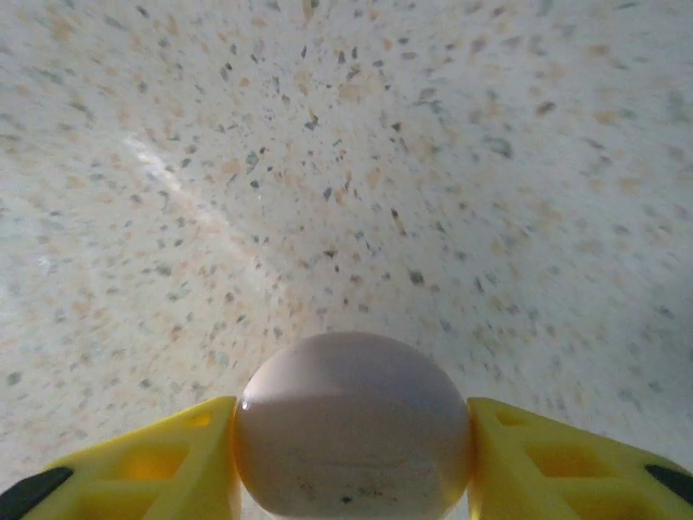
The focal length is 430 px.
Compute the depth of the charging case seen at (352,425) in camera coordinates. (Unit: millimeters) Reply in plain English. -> Close to 76 mm.
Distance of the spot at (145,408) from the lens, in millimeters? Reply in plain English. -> I'd say 135 mm.
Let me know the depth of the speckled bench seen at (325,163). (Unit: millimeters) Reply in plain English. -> It's about 104 mm away.
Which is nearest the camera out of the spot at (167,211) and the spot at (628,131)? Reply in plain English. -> Pretty sure it's the spot at (628,131).
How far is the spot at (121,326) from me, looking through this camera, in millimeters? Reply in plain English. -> 127 mm, roughly.
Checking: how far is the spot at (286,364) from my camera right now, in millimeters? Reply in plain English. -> The depth is 81 mm.
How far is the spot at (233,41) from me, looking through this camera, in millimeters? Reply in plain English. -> Looks like 100 mm.
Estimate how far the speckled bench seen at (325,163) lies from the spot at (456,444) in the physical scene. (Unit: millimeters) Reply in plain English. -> My estimate is 69 mm.
